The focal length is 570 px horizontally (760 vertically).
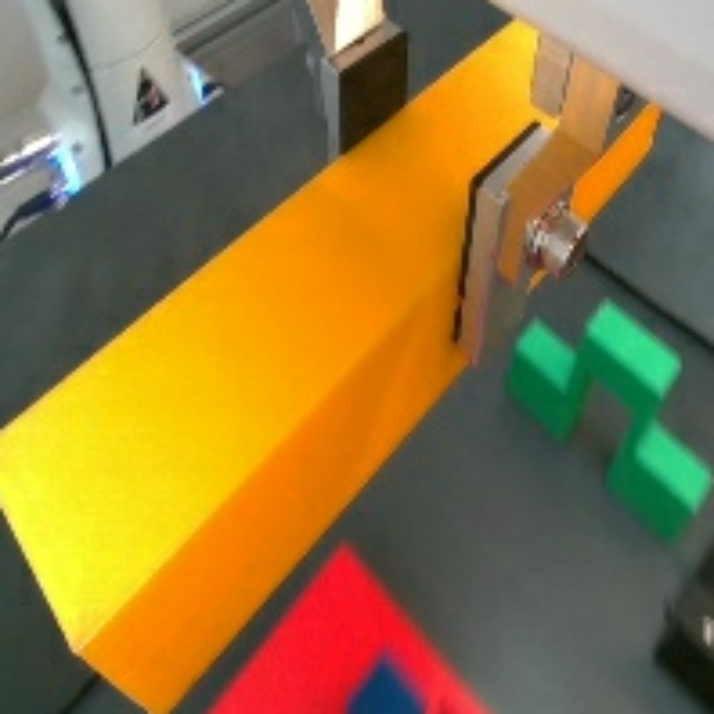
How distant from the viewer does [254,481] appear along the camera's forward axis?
11.0 cm

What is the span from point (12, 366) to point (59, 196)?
27.6 cm

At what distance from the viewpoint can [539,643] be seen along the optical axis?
386mm

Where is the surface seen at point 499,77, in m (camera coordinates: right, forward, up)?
(0.043, 0.171, 0.064)

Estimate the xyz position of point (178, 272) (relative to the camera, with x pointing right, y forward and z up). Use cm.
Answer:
(-12.8, 41.3, 4.5)

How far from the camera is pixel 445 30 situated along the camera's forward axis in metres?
0.54

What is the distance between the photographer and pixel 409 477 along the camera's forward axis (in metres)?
0.46

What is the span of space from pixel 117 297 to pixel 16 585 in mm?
151

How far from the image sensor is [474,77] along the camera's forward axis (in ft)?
0.56

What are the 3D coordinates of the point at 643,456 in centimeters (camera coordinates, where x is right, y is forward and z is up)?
(21.2, 40.5, -5.5)

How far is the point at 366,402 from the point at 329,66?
0.208ft

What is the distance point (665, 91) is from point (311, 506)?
0.10 meters

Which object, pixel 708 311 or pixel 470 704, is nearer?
pixel 470 704

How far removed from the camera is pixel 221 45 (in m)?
0.88

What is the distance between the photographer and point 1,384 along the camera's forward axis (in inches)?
14.09

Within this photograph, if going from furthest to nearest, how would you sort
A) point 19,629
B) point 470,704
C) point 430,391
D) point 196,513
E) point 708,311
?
point 708,311 → point 19,629 → point 470,704 → point 430,391 → point 196,513

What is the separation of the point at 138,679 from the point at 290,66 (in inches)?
16.54

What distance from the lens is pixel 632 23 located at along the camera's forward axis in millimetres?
59

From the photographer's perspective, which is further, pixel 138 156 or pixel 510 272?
pixel 138 156

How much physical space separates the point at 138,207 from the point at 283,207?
0.29m

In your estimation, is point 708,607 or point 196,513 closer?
point 196,513

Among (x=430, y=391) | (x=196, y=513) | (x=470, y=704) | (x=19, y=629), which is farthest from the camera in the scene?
(x=19, y=629)

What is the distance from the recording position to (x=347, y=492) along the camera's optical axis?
14.3 centimetres
